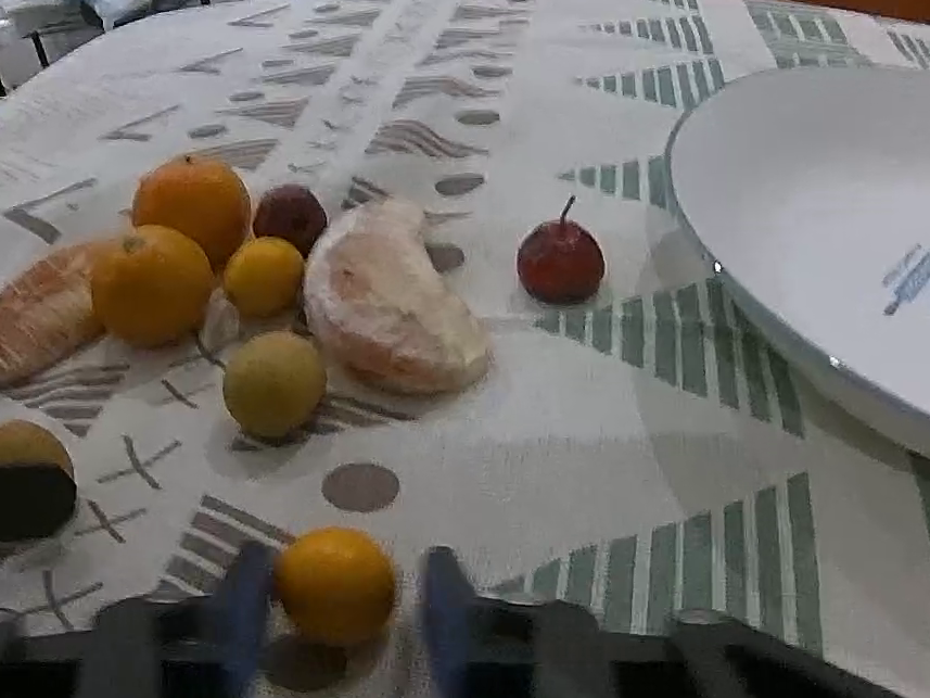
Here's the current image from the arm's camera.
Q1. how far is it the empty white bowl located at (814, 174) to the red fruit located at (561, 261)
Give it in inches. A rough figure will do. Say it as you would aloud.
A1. four inches

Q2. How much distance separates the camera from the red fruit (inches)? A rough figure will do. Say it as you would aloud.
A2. nine inches

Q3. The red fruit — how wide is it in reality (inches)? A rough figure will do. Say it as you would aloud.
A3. one inch

